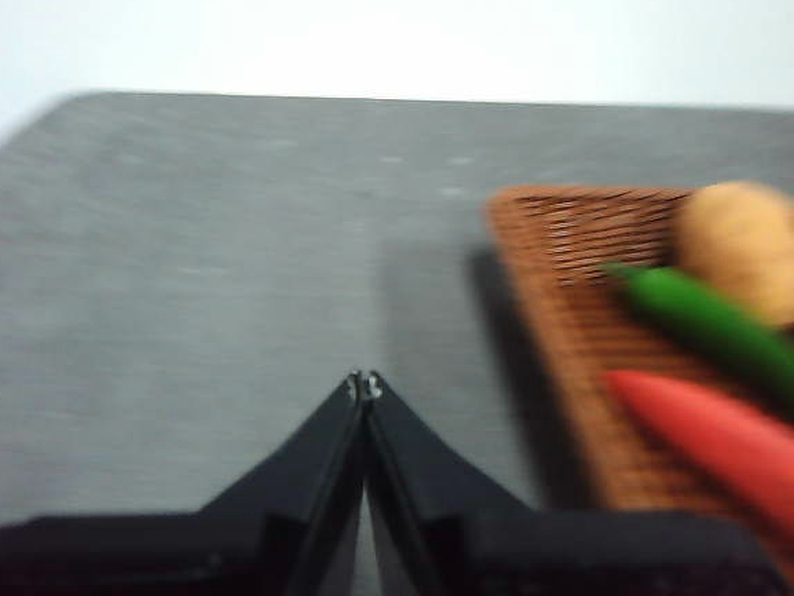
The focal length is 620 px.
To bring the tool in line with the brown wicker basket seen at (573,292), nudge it right.
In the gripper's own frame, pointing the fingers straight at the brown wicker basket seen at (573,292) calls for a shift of 5.0 inches to the right and 3.1 inches down.
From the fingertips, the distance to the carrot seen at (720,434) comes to 7.9 inches.
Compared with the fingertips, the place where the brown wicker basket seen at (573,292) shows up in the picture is higher.
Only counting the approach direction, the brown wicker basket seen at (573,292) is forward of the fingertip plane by 9.9 inches.
